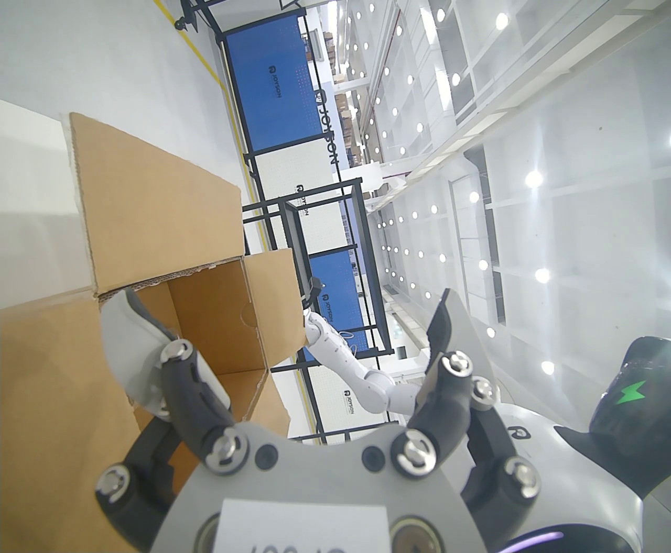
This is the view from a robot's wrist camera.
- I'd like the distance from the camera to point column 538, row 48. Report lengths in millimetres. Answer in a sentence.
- Point column 538, row 48 lies at roughly 2676 millimetres from the camera.
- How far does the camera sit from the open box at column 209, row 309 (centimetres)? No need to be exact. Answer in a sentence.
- From where the picture was taken, the open box at column 209, row 309 is about 47 centimetres away.
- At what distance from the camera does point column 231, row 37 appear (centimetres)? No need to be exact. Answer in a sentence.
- Looking through the camera, point column 231, row 37 is about 275 centimetres away.
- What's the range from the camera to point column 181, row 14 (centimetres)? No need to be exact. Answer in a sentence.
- From where the picture was taken, point column 181, row 14 is about 195 centimetres away.
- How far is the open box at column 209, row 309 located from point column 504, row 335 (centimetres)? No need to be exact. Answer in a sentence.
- The straight-line distance between the open box at column 209, row 309 and point column 504, row 335 is 547 centimetres.
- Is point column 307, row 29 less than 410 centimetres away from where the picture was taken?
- yes
